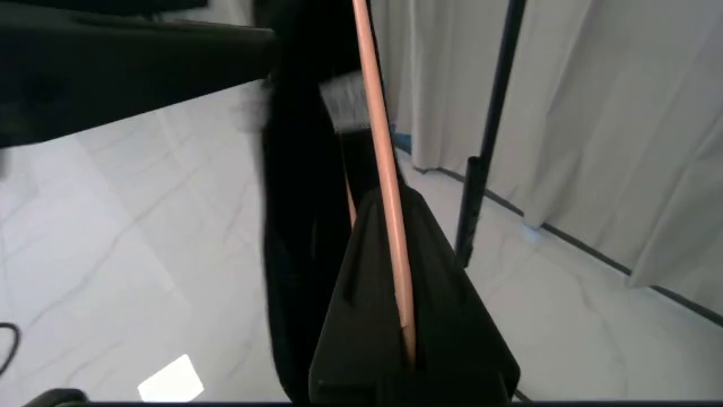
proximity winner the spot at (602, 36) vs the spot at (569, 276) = the spot at (602, 36)
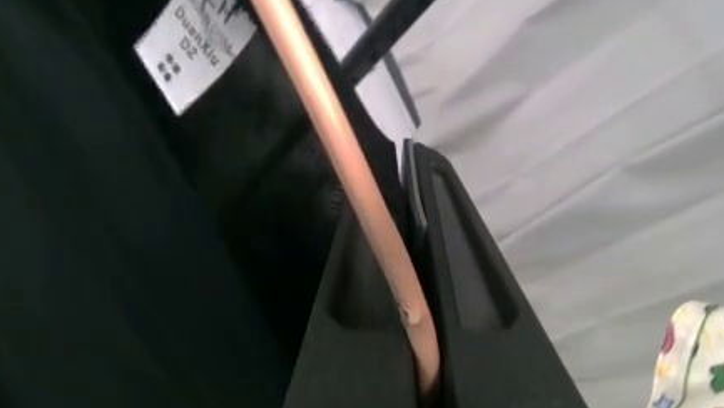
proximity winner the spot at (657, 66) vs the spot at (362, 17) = the spot at (657, 66)
